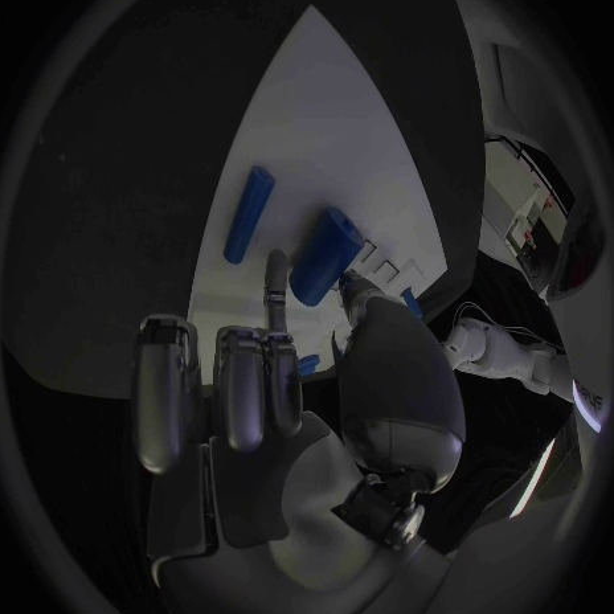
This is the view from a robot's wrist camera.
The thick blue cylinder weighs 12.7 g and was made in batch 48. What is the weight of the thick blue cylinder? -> 12.7 g
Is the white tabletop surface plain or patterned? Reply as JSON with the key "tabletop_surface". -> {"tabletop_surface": "plain"}
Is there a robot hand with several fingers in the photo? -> Yes, there is.
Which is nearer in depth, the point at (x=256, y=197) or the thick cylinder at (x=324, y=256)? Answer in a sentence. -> Of the thick cylinder at (x=324, y=256) and the point at (x=256, y=197), the one nearer the lens is the point at (x=256, y=197).
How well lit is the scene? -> The scene is dim, with dark areas around the edges of the picture.
